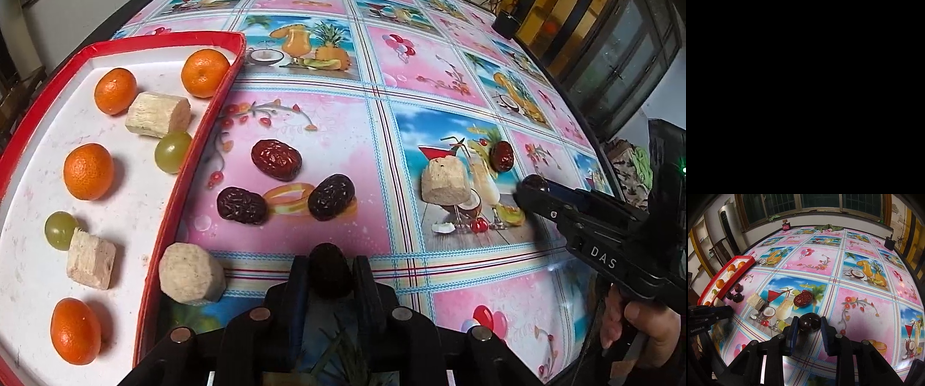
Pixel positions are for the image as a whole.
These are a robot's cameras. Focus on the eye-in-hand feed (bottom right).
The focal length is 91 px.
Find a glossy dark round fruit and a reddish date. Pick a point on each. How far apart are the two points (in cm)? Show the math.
Glossy dark round fruit: pixel (809, 324), depth ≈ 10.9 cm
Reddish date: pixel (803, 299), depth ≈ 13.7 cm
Gap across the image ≈ 3.1 cm
Depth gap = 13.7 − 10.9 = 2.8 cm
Distance = √(gap across the image² + depth gap²) = √(3.1² + 2.8²) = 4.2 cm
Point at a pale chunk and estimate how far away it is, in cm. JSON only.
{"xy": [755, 301], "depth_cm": 13.2}
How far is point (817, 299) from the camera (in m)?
0.153
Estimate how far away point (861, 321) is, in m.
0.121
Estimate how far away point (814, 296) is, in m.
0.157
